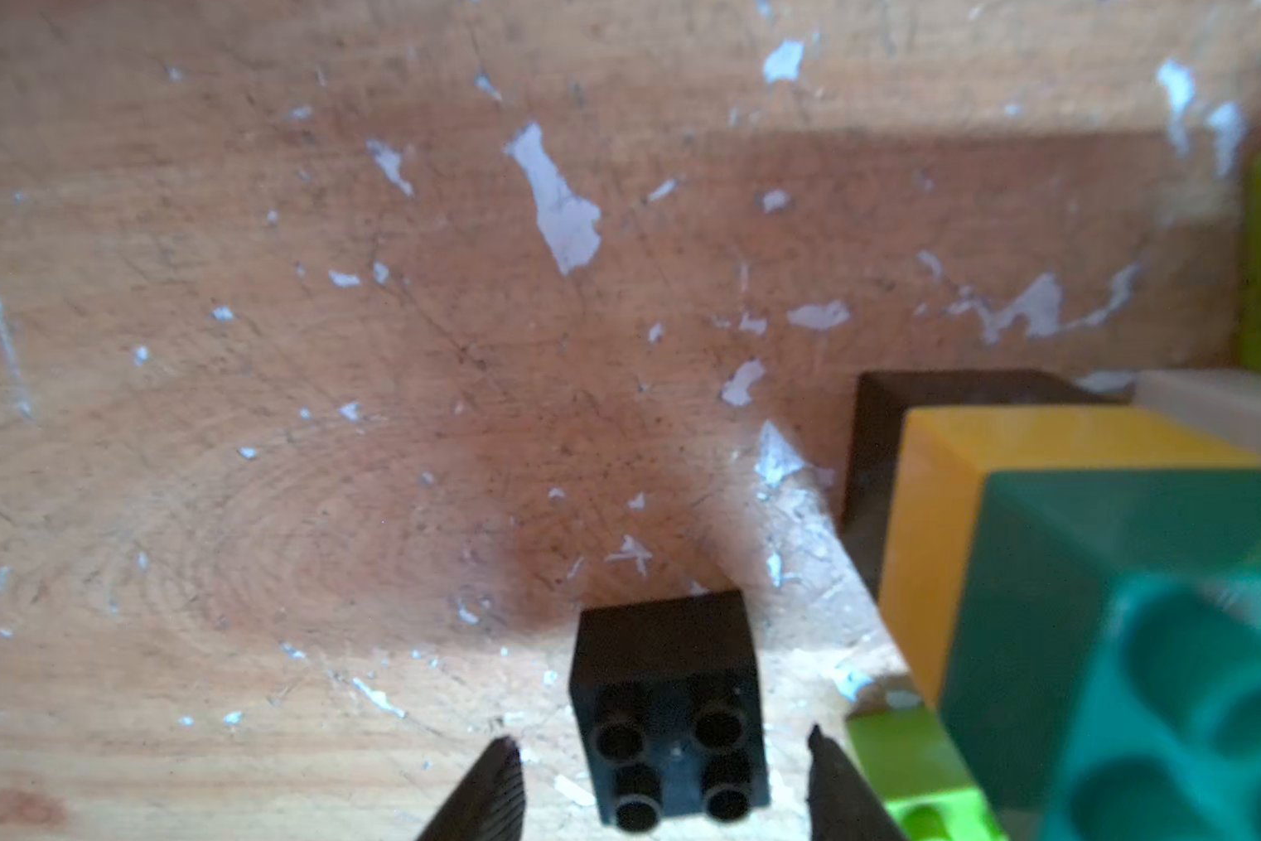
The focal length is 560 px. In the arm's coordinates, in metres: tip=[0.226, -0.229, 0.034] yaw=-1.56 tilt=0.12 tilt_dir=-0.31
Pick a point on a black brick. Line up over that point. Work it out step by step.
Black brick: at (669, 707)
Going straight down, the gripper lands at: (656, 763)
Gap right in the picture ≈ 0.002 m
Gap up in the picture ≈ 0.011 m
Picture right, in the arm's axes = (cos(yaw), sin(yaw)) = (cos(-1.56), sin(-1.56)) = (0.011, -1.000)
Picture up, in the arm's axes = (-sin(yaw), cos(yaw)) = (1.000, 0.011)
Move = gap right * picture right + gap up * picture up = 0.002 * (0.011, -1.000) + 0.011 * (1.000, 0.011) = (0.011, -0.002) m
Goal = tip + move = (0.226, -0.229) + (0.011, -0.002) = (0.237, -0.231) m
Length of the move = sqrt(0.011^2 + (-0.002)^2) = 0.011 m
Already lined up (within 0.02 m)? 0.011 < 0.02, so yes
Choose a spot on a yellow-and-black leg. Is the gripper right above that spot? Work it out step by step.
Yellow-and-black leg: at (962, 500)
Going straight down, the gripper lands at: (656, 763)
Gap right in the picture ≈ 0.034 m
Gap up in the picture ≈ 0.054 m
Picture right, in the arm's axes = (cos(yaw), sin(yaw)) = (cos(-1.56), sin(-1.56)) = (0.011, -1.000)
Picture up, in the arm's axes = (-sin(yaw), cos(yaw)) = (1.000, 0.011)
Move = gap right * picture right + gap up * picture up = 0.034 * (0.011, -1.000) + 0.054 * (1.000, 0.011) = (0.054, -0.033) m
Goal = tip + move = (0.226, -0.229) + (0.054, -0.033) = (0.280, -0.262) m
Length of the move = sqrt(0.054^2 + (-0.033)^2) = 0.063 m
Lined up (within 0.02 m)? 0.063 >= 0.02, so no
